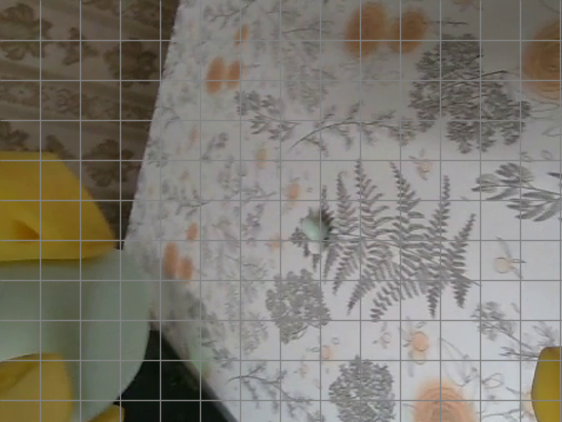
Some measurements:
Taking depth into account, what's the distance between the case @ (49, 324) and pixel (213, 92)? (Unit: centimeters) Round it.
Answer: About 45 cm
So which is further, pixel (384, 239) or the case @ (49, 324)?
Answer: Pixel (384, 239)
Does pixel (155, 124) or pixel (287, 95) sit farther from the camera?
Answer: Pixel (155, 124)
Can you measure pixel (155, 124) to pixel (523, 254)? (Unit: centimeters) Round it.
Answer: About 50 cm
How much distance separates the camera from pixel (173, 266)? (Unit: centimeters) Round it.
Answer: About 56 cm
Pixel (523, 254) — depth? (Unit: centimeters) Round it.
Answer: About 25 cm
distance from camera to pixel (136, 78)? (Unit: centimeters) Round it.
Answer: About 70 cm
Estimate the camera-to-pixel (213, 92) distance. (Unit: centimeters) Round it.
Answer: About 53 cm
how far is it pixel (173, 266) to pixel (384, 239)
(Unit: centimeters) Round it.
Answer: About 30 cm
